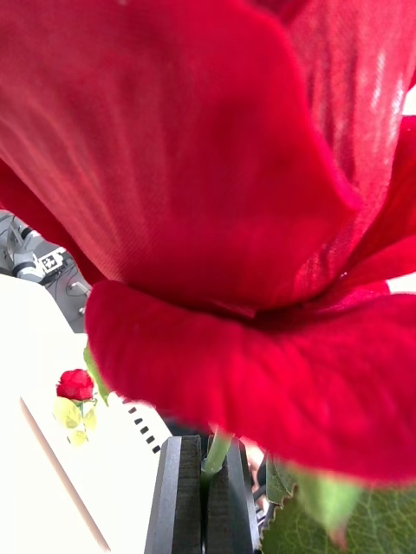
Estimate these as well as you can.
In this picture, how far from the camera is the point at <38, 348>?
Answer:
About 710 mm
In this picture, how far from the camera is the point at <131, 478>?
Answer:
About 705 mm
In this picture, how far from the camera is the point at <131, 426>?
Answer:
About 766 mm
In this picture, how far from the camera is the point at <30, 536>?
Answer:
About 413 mm
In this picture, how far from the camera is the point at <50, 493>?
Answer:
About 484 mm
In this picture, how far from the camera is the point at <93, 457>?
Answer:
About 624 mm
